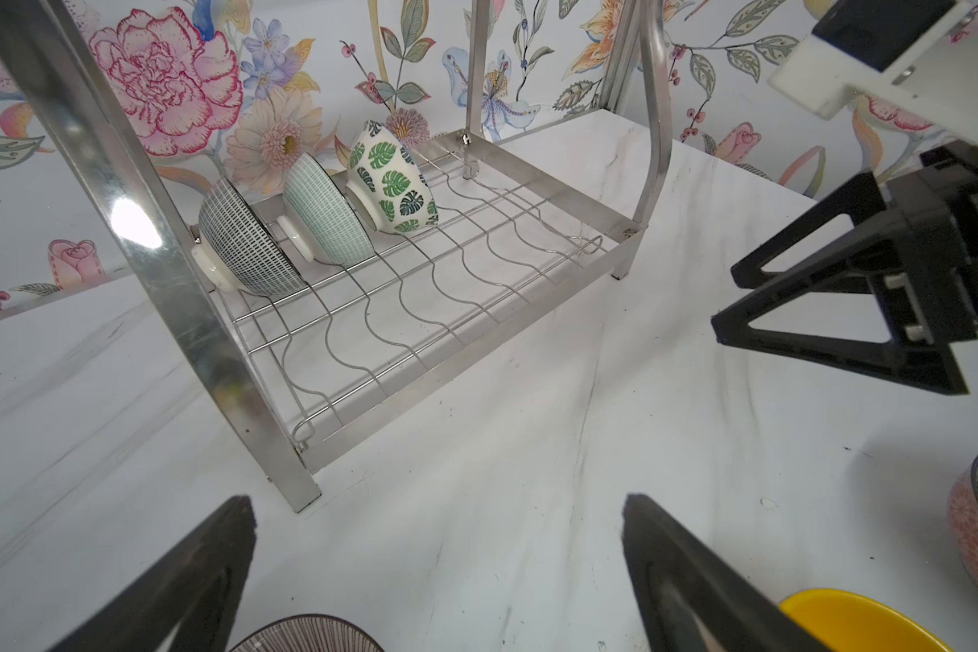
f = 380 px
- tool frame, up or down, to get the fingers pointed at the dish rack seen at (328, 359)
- Shift down.
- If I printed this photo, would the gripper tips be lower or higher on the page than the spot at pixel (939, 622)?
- The gripper tips are higher in the photo.
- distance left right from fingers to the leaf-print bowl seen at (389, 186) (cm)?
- I'd say 4.3cm left.
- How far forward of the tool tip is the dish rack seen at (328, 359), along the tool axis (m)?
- 0.243m in the pointing direction.
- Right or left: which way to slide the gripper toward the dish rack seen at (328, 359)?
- Easy: left.
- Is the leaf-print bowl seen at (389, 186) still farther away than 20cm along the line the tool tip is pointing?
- yes
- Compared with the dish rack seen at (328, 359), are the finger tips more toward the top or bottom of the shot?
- The finger tips are nearer the bottom of the shot than the dish rack seen at (328, 359).
